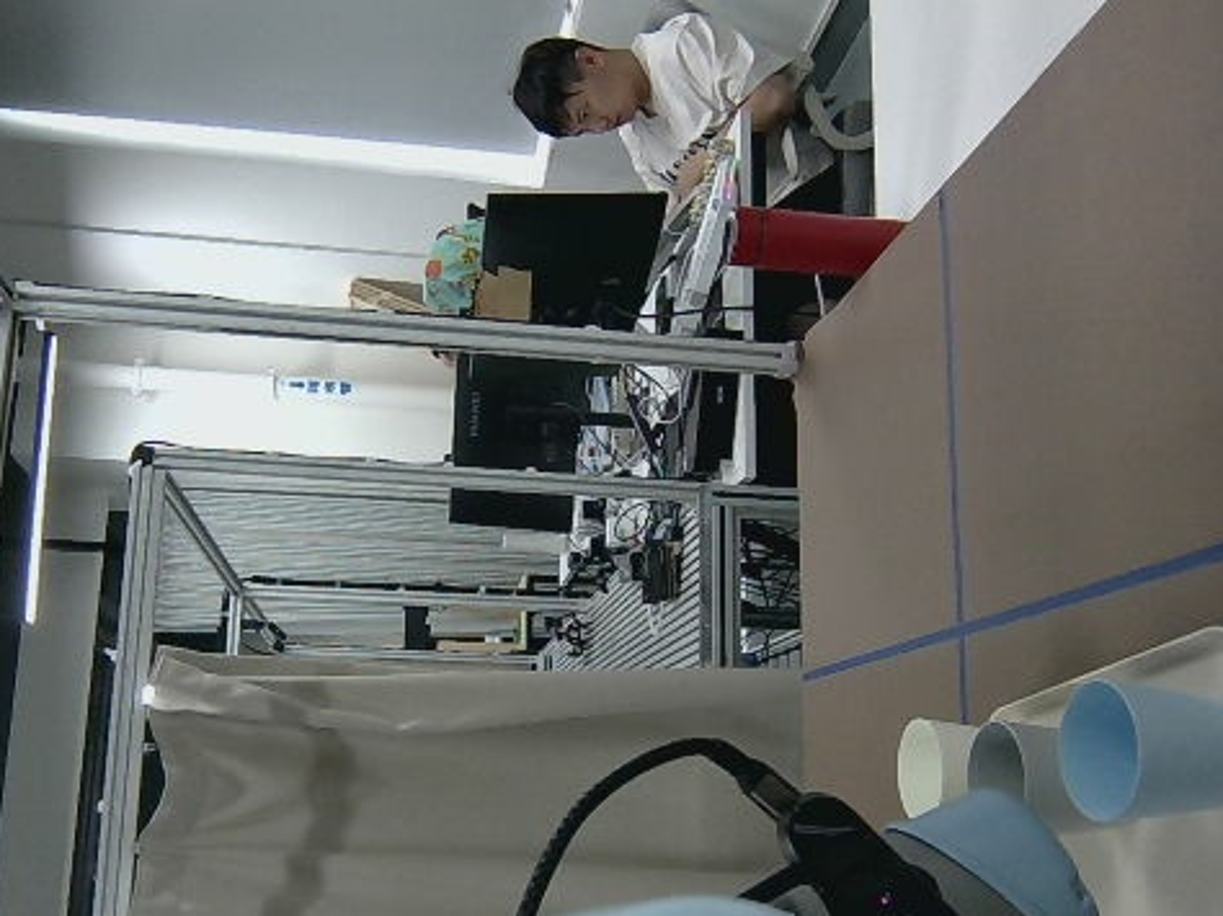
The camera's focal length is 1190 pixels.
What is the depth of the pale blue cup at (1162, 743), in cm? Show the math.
True size ≈ 6.7 cm
Opposite edges: (1162, 687), (1162, 814)
Size in the image = 814 - 687 = 127 px
Distance = focal length · true size / size in the image = 1190 · 6.7 / 127 = 62.8 cm
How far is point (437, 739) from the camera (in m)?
1.88
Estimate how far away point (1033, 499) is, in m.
0.89
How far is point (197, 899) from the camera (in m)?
1.81
